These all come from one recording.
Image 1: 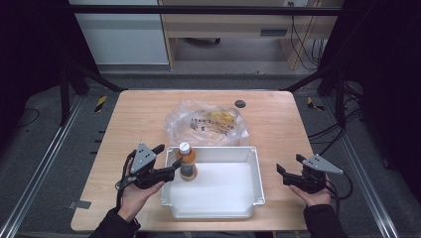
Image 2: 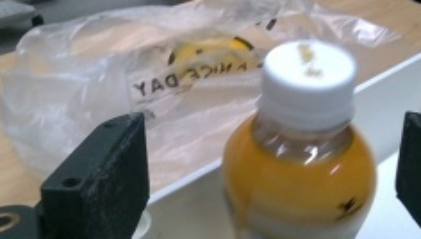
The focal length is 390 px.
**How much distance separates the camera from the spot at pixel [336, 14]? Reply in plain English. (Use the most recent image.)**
35.5 centimeters, roughly.

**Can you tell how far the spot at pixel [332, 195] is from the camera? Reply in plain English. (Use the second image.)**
The camera is 12.5 centimeters from the spot at pixel [332, 195].

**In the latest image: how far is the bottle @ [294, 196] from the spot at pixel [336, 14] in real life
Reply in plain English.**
The distance is about 27.5 centimeters.

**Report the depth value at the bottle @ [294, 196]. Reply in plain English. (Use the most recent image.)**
That's 12.6 centimeters.

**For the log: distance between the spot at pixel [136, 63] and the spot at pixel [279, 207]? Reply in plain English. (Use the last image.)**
They're about 25.4 centimeters apart.

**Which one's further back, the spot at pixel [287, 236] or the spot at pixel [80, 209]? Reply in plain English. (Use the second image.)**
It's the spot at pixel [287, 236].

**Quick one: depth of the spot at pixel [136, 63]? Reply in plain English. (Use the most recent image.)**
It's about 35.2 centimeters away.

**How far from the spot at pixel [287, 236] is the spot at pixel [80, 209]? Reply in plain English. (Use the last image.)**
Roughly 8.5 centimeters in a straight line.

